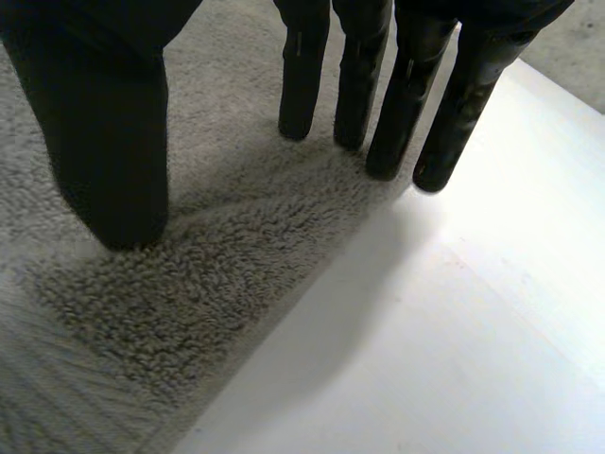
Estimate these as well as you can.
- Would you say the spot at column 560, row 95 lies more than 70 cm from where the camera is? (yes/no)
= no
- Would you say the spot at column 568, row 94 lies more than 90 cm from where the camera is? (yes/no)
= no
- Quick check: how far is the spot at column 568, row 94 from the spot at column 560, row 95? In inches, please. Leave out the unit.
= 1.7
